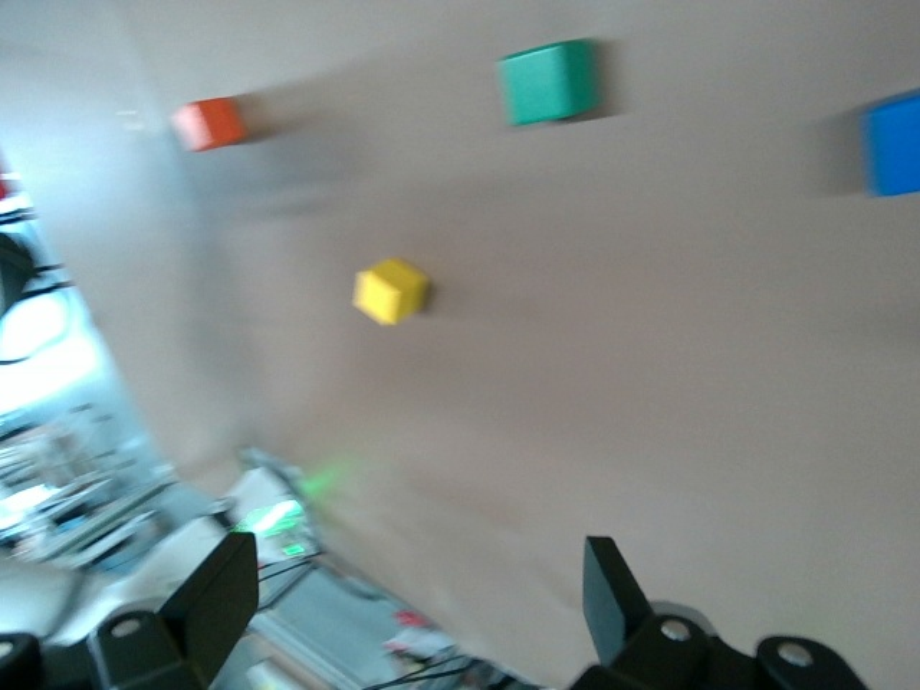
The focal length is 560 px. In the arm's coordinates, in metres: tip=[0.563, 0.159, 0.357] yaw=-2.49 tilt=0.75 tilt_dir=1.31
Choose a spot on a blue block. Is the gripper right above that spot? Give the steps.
Blue block: pixel (893, 122)
Going straight down, the gripper lands at: (727, 224)
Gap right in the picture ≈ 0.076 m
Gap up in the picture ≈ 0.085 m
Picture right, in the arm's axes = (cos(yaw), sin(yaw)) = (cos(-2.49), sin(-2.49)) = (-0.795, -0.606)
Picture up, in the arm's axes = (-sin(yaw), cos(yaw)) = (0.606, -0.795)
Move = gap right · picture right + gap up · picture up = 0.076 · (-0.795, -0.606) + 0.085 · (0.606, -0.795) = (-0.009, -0.114) m
Goal = tip + move = (0.563, 0.159) + (-0.009, -0.114) = (0.554, 0.045) m
Distance to move = √((-0.009)² + (-0.114)²) = 0.114 m
Lined up (within 0.02 m)? 0.114 ≥ 0.02, so no
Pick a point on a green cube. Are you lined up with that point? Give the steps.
Green cube: pixel (548, 79)
Going straight down, the gripper lands at: (727, 224)
Gap right in the picture ≈ -0.130 m
Gap up in the picture ≈ 0.094 m
Picture right, in the arm's axes = (cos(yaw), sin(yaw)) = (cos(-2.49), sin(-2.49)) = (-0.795, -0.606)
Picture up, in the arm's axes = (-sin(yaw), cos(yaw)) = (0.606, -0.795)
Move = gap right · picture right + gap up · picture up = -0.130 · (-0.795, -0.606) + 0.094 · (0.606, -0.795) = (0.160, 0.004) m
Goal = tip + move = (0.563, 0.159) + (0.160, 0.004) = (0.723, 0.163) m
Distance to move = √(0.160² + 0.004²) = 0.160 m
Lined up (within 0.02 m)? 0.160 ≥ 0.02, so no
